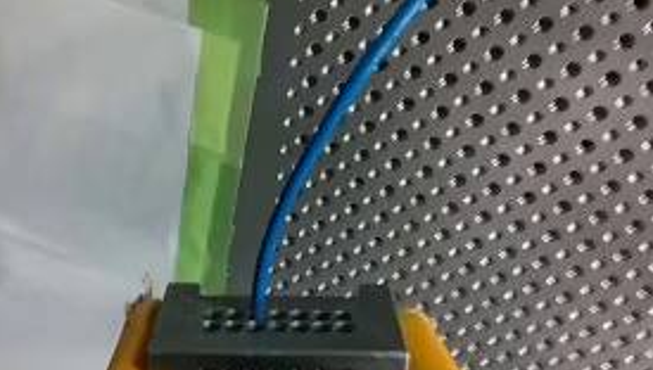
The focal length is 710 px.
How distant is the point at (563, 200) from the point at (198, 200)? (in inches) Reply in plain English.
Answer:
Measured point to point, the point at (198, 200) and the point at (563, 200) are 9.6 inches apart.
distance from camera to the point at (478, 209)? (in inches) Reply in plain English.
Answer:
The point at (478, 209) appears at a camera distance of 17.5 inches.
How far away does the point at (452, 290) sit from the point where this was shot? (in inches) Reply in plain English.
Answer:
The z-distance from the camera to the point at (452, 290) is 18.8 inches.
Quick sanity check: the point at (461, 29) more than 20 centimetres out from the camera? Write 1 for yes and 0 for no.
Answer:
1
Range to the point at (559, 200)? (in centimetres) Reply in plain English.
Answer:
Seen from the camera, the point at (559, 200) lies at a depth of 42.8 centimetres.
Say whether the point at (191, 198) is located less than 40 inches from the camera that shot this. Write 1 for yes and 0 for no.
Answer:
1
